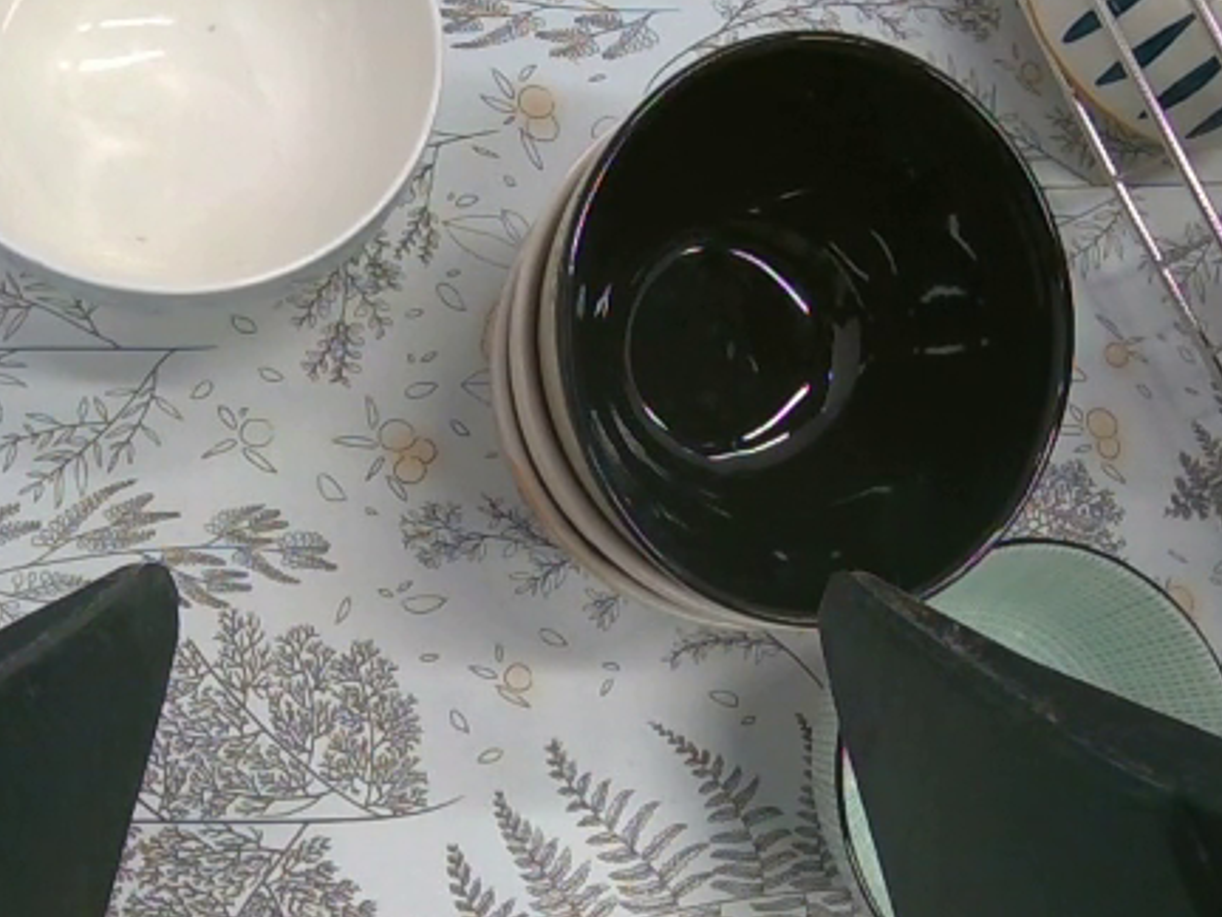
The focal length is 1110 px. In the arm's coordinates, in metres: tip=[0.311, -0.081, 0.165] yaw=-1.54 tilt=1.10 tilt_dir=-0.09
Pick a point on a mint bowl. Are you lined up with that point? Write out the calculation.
Mint bowl: pixel (1096, 638)
Going straight down, the gripper lands at: (368, 643)
Offset right in the picture: about 0.184 m
Offset up in the picture: about 0.002 m
Picture right, in the arm's axes = (cos(yaw), sin(yaw)) = (cos(-1.54), sin(-1.54)) = (0.031, -1.000)
Picture up, in the arm's axes = (-sin(yaw), cos(yaw)) = (1.000, 0.031)
Move = offset right * picture right + offset up * picture up = 0.184 * (0.031, -1.000) + 0.002 * (1.000, 0.031) = (0.008, -0.184) m
Target = tip + move = (0.311, -0.081) + (0.008, -0.184) = (0.319, -0.265) m
Distance to move = sqrt(0.008^2 + (-0.184)^2) = 0.184 m
Lined up (within 0.02 m)? 0.184 >= 0.02, so no
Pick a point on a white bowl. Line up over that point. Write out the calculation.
White bowl: pixel (154, 35)
Going straight down, the gripper lands at: (368, 643)
Offset right in the picture: about -0.062 m
Offset up in the picture: about 0.149 m
Picture right, in the arm's axes = (cos(yaw), sin(yaw)) = (cos(-1.54), sin(-1.54)) = (0.031, -1.000)
Picture up, in the arm's axes = (-sin(yaw), cos(yaw)) = (1.000, 0.031)
Move = offset right * picture right + offset up * picture up = -0.062 * (0.031, -1.000) + 0.149 * (1.000, 0.031) = (0.147, 0.067) m
Target = tip + move = (0.311, -0.081) + (0.147, 0.067) = (0.458, -0.014) m
Distance to move = sqrt(0.147^2 + 0.067^2) = 0.162 m
Lined up to begin with (within 0.02 m)? 0.162 >= 0.02, so no
